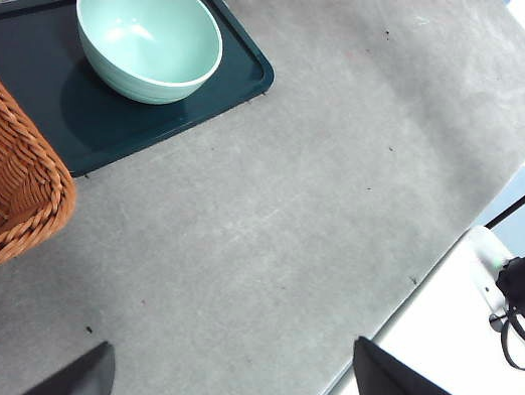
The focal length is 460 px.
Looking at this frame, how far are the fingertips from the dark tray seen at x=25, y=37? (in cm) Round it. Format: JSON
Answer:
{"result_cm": 38}
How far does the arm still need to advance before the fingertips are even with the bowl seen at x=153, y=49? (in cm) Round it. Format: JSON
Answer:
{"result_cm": 36}
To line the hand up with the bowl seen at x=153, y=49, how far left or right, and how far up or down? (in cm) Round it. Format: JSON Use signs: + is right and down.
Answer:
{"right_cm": -8, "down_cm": -9}
